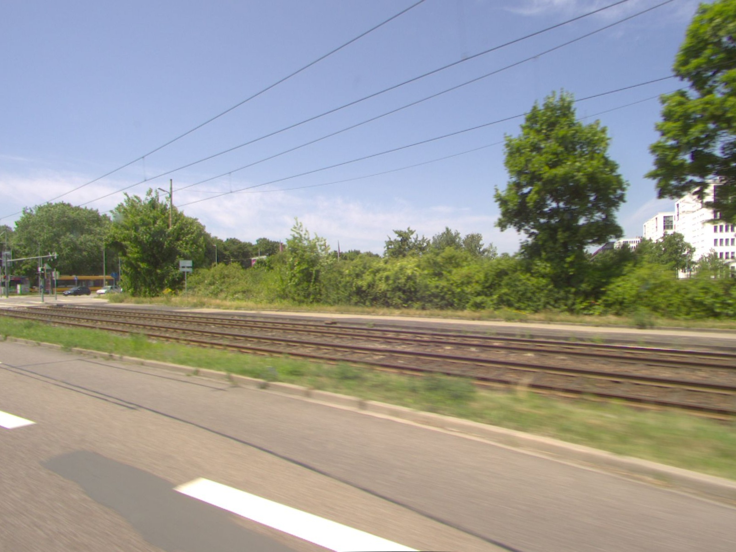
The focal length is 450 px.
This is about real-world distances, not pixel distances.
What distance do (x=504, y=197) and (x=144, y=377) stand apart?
52.2ft

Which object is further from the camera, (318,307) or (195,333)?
(318,307)

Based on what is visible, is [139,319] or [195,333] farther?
[139,319]

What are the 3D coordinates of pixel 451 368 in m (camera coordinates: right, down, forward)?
(1.66, 1.76, 8.85)

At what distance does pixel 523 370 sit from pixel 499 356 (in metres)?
1.76

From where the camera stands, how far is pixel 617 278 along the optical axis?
1784cm

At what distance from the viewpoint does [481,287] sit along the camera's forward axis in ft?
70.8

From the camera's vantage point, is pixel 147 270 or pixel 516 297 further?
pixel 147 270

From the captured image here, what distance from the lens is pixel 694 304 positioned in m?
16.2

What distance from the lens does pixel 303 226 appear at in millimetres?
30488

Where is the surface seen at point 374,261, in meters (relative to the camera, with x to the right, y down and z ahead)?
(0.43, -0.82, 27.50)

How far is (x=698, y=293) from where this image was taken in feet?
51.1

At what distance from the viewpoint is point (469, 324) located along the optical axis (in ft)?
59.2

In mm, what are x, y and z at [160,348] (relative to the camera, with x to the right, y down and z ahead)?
(-4861, 1652, 10940)

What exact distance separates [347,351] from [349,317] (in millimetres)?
10720

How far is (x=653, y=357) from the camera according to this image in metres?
9.70

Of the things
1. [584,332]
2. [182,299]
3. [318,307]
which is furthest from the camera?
[182,299]

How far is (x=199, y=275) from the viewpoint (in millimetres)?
43644

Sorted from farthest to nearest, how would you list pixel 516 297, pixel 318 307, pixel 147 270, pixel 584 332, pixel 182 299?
pixel 147 270 > pixel 182 299 > pixel 318 307 > pixel 516 297 > pixel 584 332

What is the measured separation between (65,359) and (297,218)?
69.0 feet

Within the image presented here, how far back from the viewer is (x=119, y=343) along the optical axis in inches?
473

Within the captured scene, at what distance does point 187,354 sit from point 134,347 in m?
1.97

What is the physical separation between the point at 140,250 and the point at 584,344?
143ft
